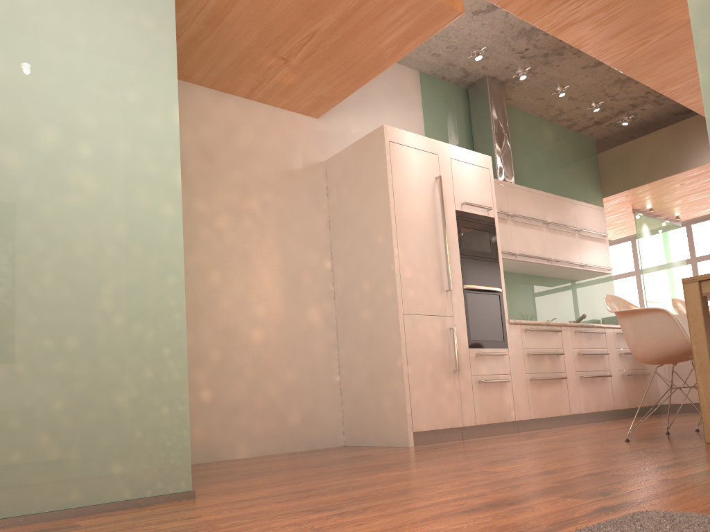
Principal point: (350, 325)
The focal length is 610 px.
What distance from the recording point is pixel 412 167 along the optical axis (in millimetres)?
4501

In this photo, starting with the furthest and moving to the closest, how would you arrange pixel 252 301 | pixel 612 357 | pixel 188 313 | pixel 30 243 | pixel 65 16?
pixel 612 357, pixel 252 301, pixel 188 313, pixel 65 16, pixel 30 243

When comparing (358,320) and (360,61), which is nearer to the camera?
(360,61)

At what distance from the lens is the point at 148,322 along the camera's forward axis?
225cm

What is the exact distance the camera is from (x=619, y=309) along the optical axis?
12.0 feet

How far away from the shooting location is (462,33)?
17.2 ft

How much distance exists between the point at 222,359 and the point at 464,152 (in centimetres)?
252

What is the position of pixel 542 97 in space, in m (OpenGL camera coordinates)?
(2.04, 2.42, -6.49)

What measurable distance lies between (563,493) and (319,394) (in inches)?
115

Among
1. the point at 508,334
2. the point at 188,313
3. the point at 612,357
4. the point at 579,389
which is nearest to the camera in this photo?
the point at 188,313

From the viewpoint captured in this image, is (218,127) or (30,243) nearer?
(30,243)

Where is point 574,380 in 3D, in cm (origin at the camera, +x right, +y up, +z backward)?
(196, -48, -536)

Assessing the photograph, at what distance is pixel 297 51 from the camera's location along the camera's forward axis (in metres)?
4.01

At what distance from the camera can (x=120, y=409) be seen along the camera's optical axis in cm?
215

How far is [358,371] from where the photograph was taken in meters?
4.54

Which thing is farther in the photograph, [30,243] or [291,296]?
[291,296]

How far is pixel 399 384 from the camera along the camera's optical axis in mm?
4174

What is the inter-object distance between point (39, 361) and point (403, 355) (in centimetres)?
257

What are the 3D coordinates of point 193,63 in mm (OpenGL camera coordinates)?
(-1043, 1738, -4057)

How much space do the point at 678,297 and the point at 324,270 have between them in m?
6.03

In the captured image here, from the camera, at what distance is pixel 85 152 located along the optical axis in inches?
86.7

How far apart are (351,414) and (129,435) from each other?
2.57 m

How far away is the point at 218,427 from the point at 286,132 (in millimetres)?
2308
